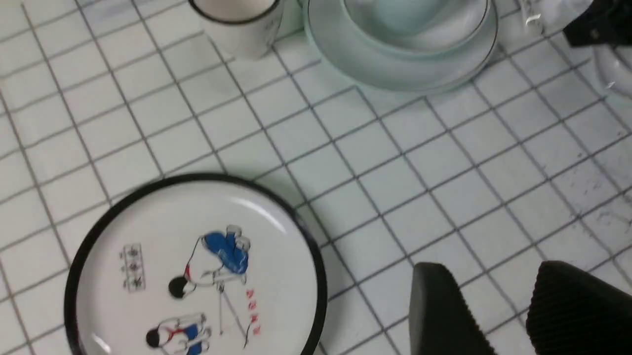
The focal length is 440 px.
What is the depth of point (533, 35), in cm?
44.2
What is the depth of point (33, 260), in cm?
35.0
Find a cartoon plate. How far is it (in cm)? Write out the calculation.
Location: (277, 231)
Endpoints: (72, 263), (323, 263)
Apparent size = 323 - 72 = 251 px
Actual size ≈ 18.6 cm
Distance = focal length × actual size / apparent size = 440 × 18.6 / 251 = 32.6 cm
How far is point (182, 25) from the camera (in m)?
0.428
